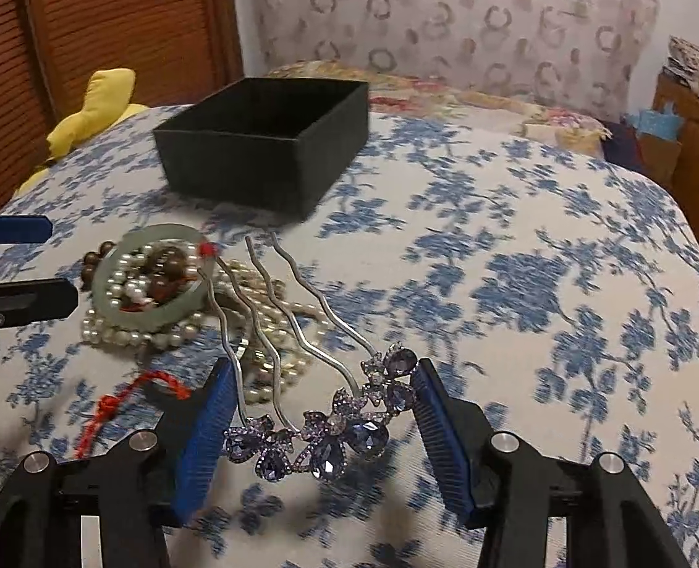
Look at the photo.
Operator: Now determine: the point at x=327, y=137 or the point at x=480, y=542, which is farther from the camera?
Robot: point at x=327, y=137
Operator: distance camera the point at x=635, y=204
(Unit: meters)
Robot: 0.261
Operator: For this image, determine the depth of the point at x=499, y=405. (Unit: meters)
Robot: 0.153
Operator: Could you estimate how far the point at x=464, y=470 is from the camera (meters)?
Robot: 0.072
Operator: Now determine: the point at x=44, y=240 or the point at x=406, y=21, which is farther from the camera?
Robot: point at x=406, y=21
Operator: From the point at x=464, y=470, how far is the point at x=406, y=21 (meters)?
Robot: 2.191
